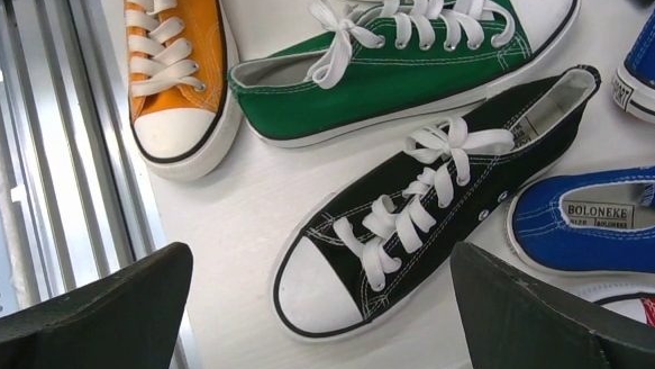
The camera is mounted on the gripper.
In the wrist camera image, does the green sneaker near (440, 50) need to be moved right or left to be at the orange shoe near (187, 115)? -> left
Is the black sneaker near (366, 250) within 200 mm of the gripper's fingertips by straight-line distance? -> yes
